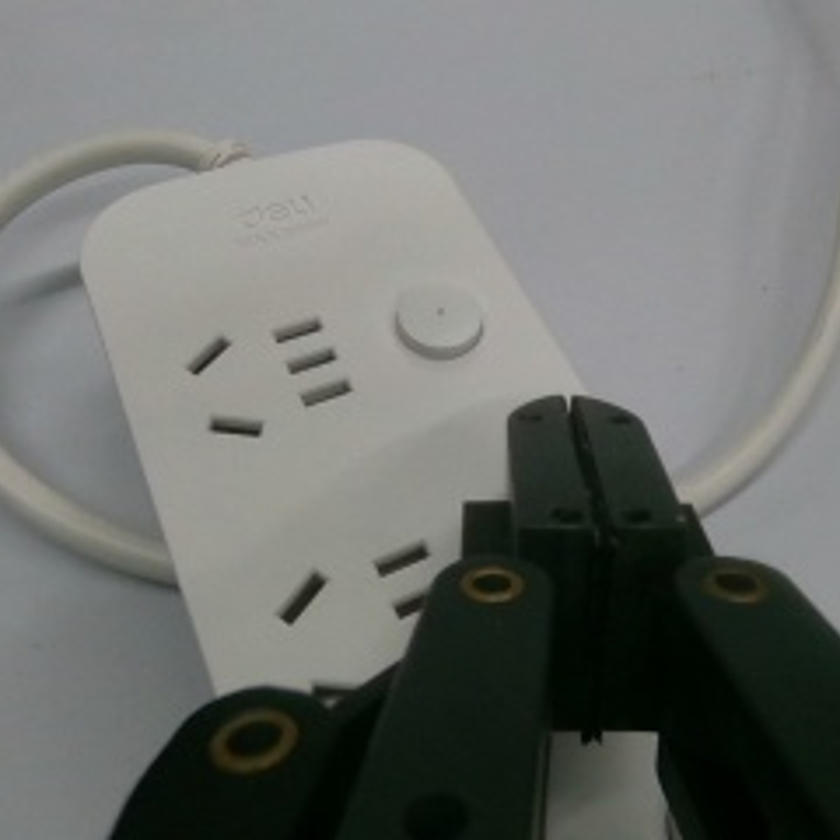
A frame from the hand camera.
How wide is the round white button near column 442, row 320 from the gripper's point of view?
I'd say 1.4 centimeters.
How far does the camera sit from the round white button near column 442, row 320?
It's about 12.5 centimeters away.
